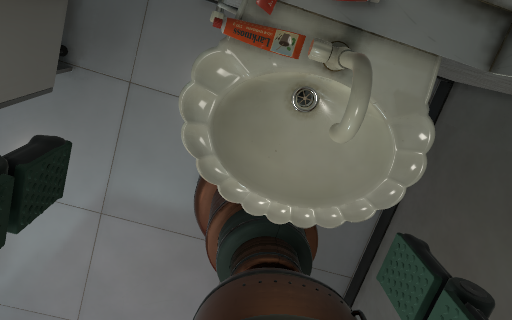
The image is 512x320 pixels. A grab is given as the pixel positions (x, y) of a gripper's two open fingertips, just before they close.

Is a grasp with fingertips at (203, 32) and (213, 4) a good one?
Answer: No

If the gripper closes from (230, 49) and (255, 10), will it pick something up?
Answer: Yes

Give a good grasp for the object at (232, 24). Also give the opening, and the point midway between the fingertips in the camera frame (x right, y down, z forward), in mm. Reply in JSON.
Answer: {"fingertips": [[247, 55], [259, 12]], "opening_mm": 78, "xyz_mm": [-5, -233, 746]}

